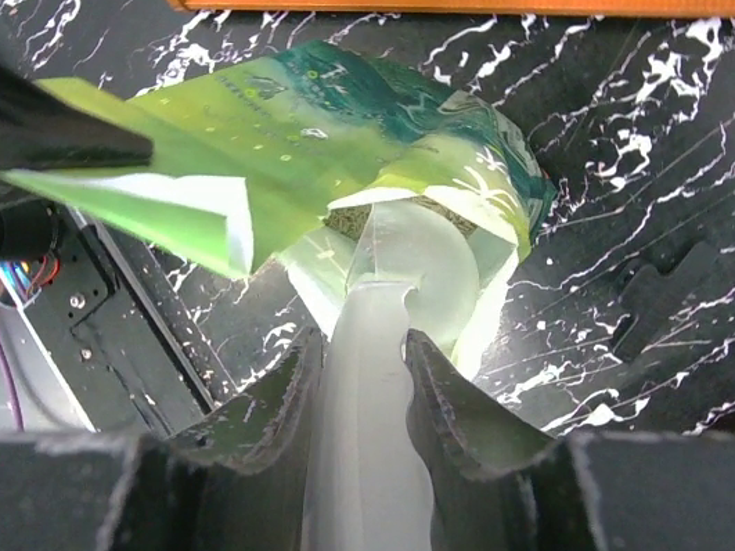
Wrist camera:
### what is distance of point <227, 229> to the camera
Round it.
Approximately 0.16 m

### what depth is point <594, 190> at
Round it.
Approximately 0.39 m

### Point <183, 76>: more than 1.2 m from the lens or not? (yes/no)
No

### Would you say point <467, 468> sits under 0.03 m away from the camera? (yes/no)
No

### what is distance between point <85, 40> and point <227, 229>
Round it.
Approximately 0.47 m

### Between point <432, 504> and point <183, 76>, what's the distance? Round it.
Approximately 0.48 m

